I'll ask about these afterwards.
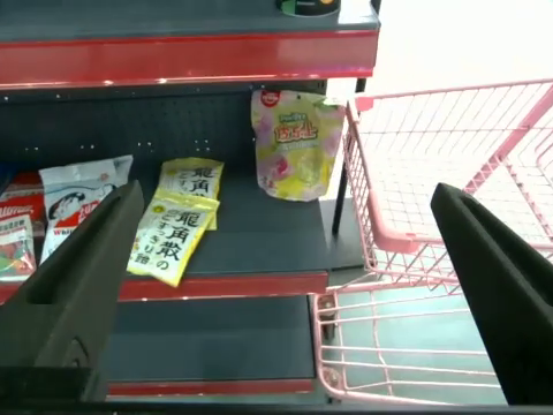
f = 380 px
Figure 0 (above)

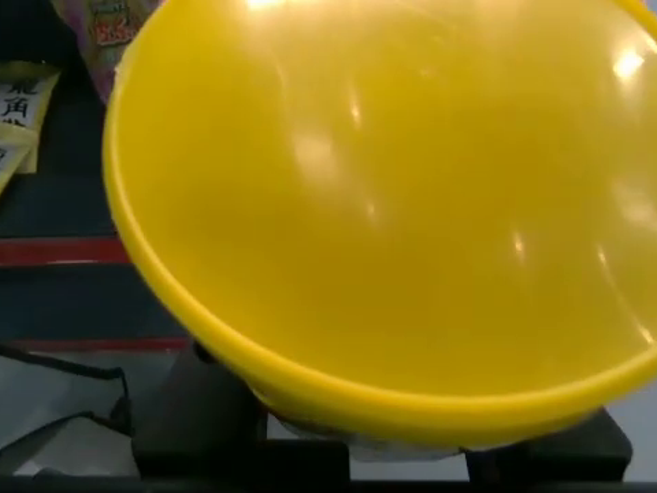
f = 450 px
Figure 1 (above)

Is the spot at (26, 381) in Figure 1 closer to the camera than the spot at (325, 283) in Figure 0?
nope
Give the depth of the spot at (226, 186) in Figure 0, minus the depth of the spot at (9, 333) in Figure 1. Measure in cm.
-14.2 cm
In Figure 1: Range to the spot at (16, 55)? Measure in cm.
66.8 cm
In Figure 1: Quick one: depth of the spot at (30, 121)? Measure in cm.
63.2 cm
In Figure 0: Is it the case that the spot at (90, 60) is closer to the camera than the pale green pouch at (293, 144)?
yep
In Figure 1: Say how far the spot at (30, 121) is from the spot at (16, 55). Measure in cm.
12.4 cm
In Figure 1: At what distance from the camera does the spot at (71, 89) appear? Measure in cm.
67.7 cm
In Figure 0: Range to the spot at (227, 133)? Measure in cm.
78.9 cm
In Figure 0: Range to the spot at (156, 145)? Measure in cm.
80.4 cm
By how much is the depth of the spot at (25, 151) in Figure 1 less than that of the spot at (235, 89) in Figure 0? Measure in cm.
10.8 cm
